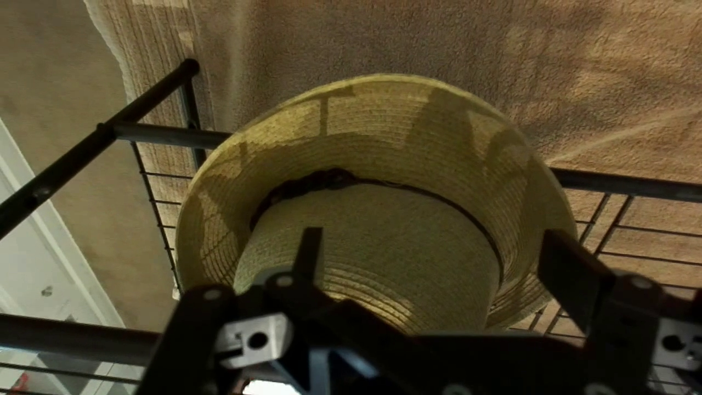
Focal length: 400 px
How far does the camera sit from the spot at x=229, y=168? I need it in cm. Round it. Write numbers in words.
twenty-eight centimetres
whats closer to the camera the spot at x=83, y=93 or the spot at x=647, y=315
the spot at x=647, y=315
What is the distance between the camera and the spot at x=226, y=73? I need it in cm. Round it. Write numbers in words.
forty-two centimetres
how far away is the spot at x=92, y=349 from the camera in this shot
I need it in cm. Round it. Write numbers in words.
seventeen centimetres
Let me check the distance from the spot at x=647, y=315 to the spot at x=361, y=153. I need it in cm. Round it. Write numbers in words.
twenty-two centimetres
